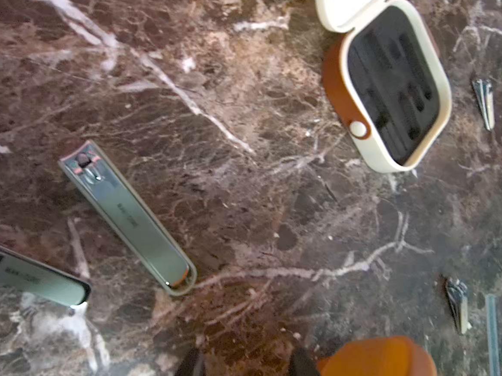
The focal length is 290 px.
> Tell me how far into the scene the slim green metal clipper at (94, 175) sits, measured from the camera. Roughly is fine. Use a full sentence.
Seen from the camera, the slim green metal clipper at (94, 175) lies at a depth of 5 inches.
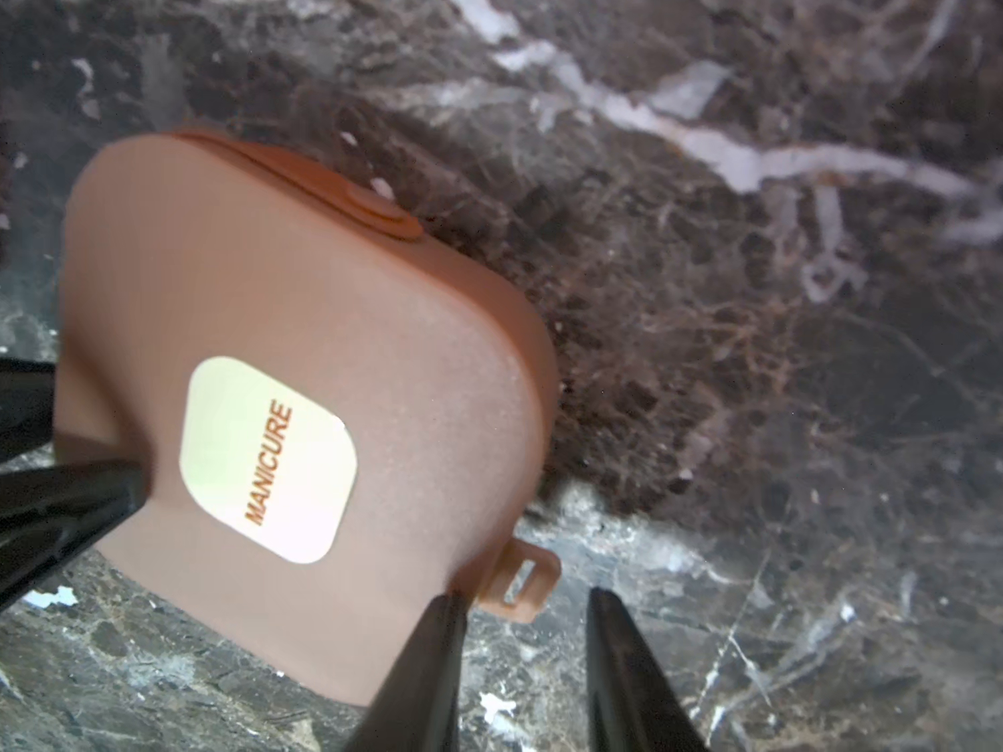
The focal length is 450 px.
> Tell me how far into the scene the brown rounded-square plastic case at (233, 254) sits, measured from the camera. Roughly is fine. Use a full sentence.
Seen from the camera, the brown rounded-square plastic case at (233, 254) lies at a depth of 3 inches.
